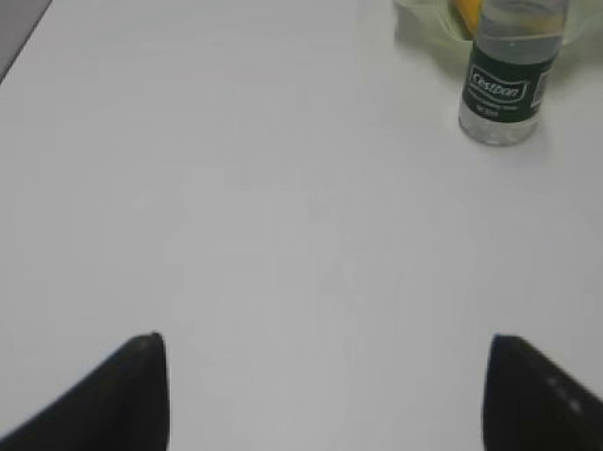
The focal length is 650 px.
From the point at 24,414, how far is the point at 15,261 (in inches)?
4.40

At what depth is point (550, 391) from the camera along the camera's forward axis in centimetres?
9.5

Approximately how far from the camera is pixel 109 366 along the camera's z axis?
0.340 feet

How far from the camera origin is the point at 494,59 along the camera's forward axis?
1.446ft

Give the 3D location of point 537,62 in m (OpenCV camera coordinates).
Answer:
(0.159, -0.110, 0.434)

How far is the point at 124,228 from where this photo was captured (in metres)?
0.448

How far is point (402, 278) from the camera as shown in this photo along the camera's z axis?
0.415 metres

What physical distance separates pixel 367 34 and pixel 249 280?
0.944 feet

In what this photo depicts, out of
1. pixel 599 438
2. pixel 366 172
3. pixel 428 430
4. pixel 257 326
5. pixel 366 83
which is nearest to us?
pixel 599 438

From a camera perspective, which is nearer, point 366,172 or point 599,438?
point 599,438

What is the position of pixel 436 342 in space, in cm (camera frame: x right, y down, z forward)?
(8.0, 6.9, 38.5)

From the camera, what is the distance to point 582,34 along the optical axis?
580 mm

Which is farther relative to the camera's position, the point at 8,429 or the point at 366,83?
the point at 366,83

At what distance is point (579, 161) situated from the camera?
480 mm

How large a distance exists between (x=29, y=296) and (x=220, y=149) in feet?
0.563

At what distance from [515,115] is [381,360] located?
0.212 metres

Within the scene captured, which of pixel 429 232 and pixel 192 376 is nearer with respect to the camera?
pixel 192 376

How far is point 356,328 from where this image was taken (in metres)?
0.392

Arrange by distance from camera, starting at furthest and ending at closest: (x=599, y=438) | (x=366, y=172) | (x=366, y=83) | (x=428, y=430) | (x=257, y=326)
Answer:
(x=366, y=83), (x=366, y=172), (x=257, y=326), (x=428, y=430), (x=599, y=438)

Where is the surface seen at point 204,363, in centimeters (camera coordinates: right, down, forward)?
(-5.6, 8.0, 38.0)

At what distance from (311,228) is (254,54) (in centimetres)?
20.7

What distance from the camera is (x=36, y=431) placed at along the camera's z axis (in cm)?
8.5

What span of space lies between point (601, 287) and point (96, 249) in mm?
326
